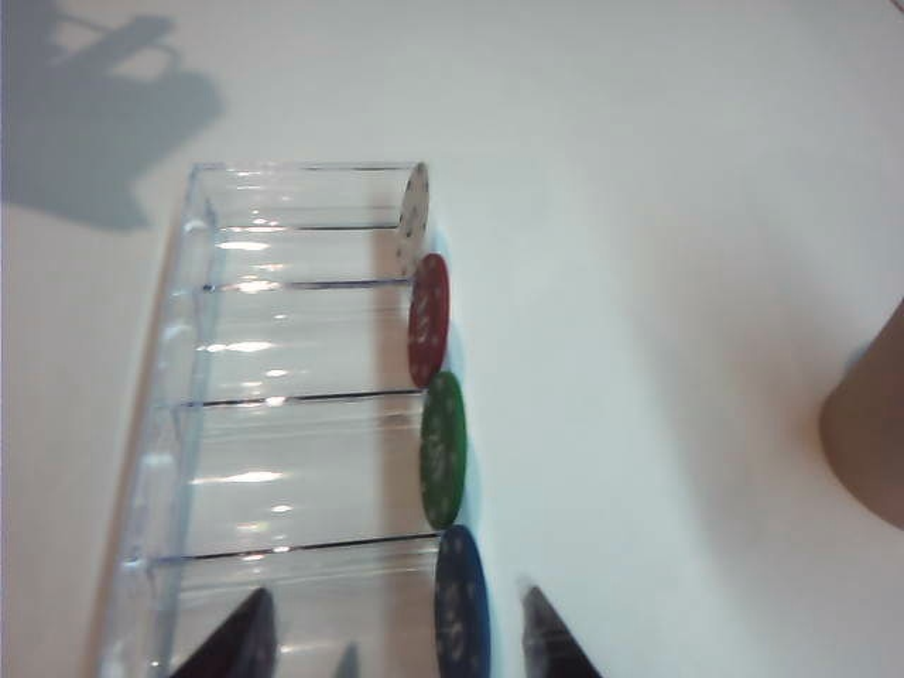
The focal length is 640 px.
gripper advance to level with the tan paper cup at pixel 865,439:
76 mm
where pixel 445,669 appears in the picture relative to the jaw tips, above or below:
below
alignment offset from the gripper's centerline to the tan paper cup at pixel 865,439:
118 mm right, 34 mm down
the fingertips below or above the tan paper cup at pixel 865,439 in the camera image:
below
